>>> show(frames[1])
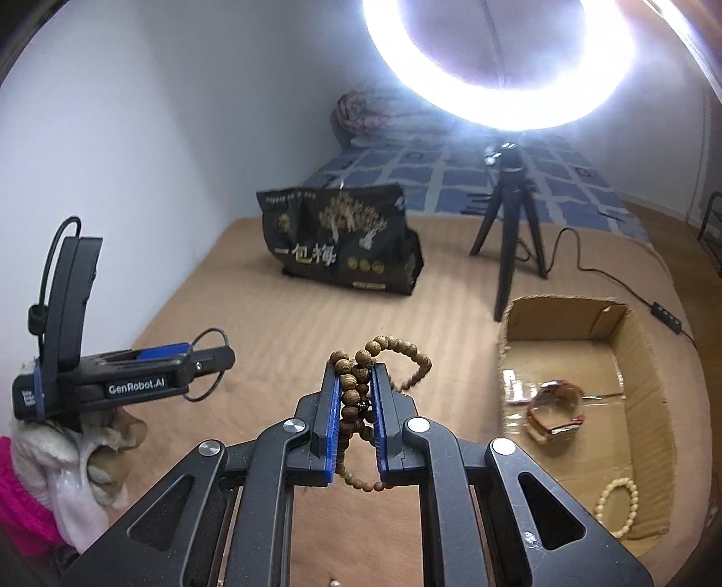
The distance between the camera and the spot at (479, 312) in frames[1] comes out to 321 mm.
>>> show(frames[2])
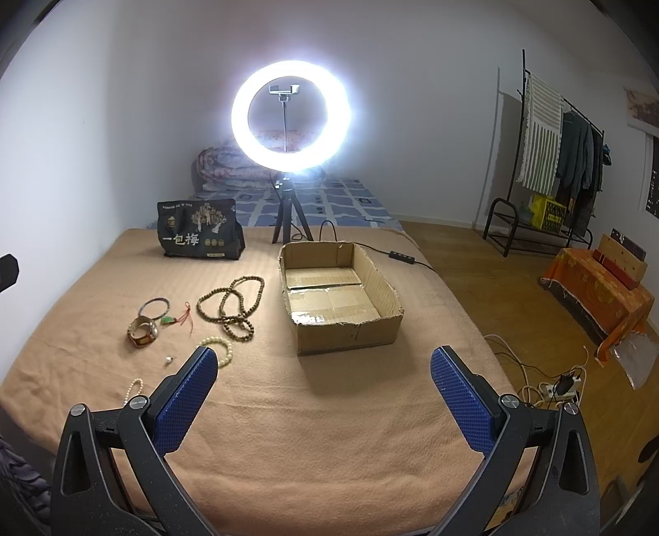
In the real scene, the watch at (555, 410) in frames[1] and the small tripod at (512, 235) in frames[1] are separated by 192 mm, point to point.
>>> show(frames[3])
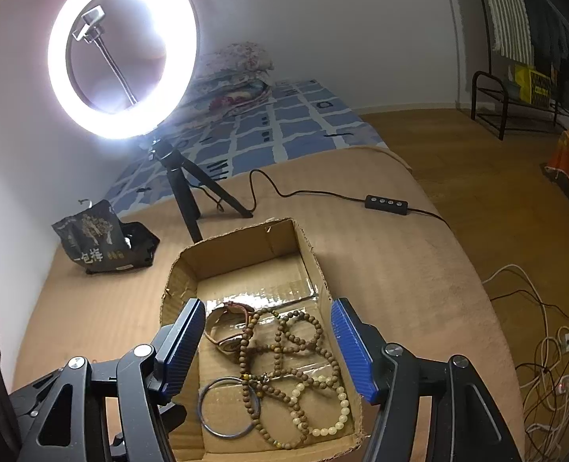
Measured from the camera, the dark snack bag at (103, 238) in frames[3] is 357 mm away.
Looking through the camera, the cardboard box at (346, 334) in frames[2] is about 345 mm away.
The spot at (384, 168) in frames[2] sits 1720 mm from the camera.
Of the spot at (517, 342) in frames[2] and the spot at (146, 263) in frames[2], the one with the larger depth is the spot at (517, 342) in frames[2].
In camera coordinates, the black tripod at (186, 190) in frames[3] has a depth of 335 mm.
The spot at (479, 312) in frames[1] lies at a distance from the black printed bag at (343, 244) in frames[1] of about 196 mm.
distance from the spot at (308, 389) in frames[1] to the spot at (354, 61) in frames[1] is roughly 1395 mm
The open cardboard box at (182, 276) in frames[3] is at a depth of 297 mm.
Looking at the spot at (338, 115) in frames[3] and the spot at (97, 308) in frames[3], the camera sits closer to the spot at (97, 308) in frames[3].
